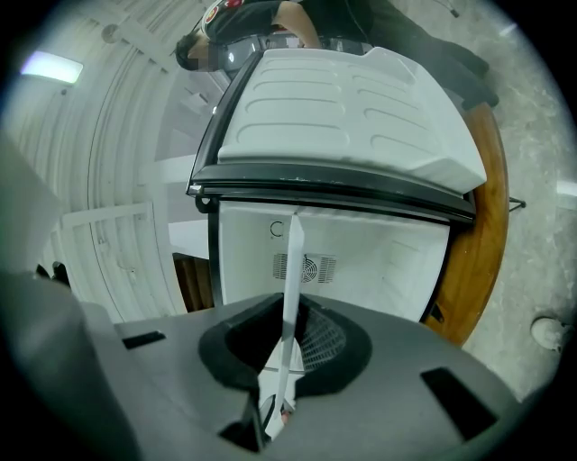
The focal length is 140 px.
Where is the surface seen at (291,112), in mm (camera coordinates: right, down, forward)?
(5, -168, 158)

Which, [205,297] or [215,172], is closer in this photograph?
[215,172]

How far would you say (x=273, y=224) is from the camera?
41.3 centimetres

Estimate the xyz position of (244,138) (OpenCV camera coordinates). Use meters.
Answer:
(-0.058, -0.123, 0.157)

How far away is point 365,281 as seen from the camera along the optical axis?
40.9 cm

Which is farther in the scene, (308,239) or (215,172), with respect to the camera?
(308,239)

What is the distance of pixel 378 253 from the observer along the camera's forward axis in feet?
1.272

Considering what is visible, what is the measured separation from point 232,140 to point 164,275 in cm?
208.3

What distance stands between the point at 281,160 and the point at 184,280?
2540 mm

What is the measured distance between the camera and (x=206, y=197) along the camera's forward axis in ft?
0.569

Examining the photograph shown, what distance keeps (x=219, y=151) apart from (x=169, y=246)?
198.5 cm

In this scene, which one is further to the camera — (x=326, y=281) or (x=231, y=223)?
(x=326, y=281)

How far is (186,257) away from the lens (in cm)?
183.8

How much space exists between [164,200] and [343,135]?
1.974m

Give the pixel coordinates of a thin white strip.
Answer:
(290, 297)

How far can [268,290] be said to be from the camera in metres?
0.446

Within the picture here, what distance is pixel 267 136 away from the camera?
0.506 feet

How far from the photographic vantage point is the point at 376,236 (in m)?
0.378
